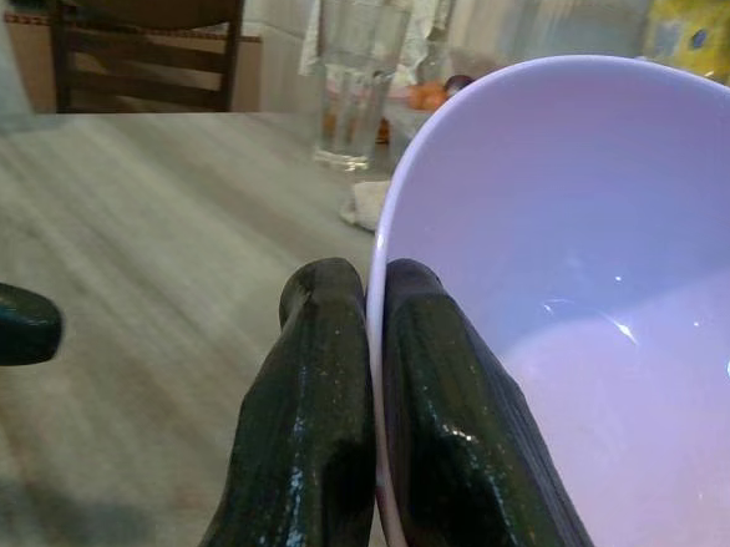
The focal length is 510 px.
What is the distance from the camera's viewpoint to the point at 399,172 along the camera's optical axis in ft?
0.286

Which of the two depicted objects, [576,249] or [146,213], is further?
[146,213]

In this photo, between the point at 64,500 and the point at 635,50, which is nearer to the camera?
the point at 64,500

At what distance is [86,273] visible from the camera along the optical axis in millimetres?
276

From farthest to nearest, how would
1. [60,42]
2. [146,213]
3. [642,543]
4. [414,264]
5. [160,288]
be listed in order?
[60,42] → [146,213] → [160,288] → [642,543] → [414,264]

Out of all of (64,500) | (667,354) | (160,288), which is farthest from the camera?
(160,288)

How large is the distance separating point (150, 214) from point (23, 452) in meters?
0.200

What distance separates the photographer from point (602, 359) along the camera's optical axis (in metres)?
0.136

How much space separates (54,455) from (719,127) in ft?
0.757

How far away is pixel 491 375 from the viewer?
65mm

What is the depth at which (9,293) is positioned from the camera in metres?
0.120

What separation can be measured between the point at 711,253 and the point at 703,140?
32 mm

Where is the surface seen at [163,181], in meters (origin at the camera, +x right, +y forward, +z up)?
(-0.162, 0.398, 0.074)

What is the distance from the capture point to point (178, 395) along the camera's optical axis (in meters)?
0.213

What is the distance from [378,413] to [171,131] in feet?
1.651

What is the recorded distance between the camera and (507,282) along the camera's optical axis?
5.03 inches

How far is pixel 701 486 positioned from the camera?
0.128 meters

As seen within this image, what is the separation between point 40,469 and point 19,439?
0.017m

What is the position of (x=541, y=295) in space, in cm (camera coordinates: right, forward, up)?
(4.7, 13.5, -0.6)

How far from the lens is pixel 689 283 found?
14.1 cm

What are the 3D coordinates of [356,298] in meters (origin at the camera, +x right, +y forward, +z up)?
(-0.001, 0.078, -0.004)

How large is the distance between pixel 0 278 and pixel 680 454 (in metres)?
0.305

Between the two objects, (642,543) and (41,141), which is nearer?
(642,543)
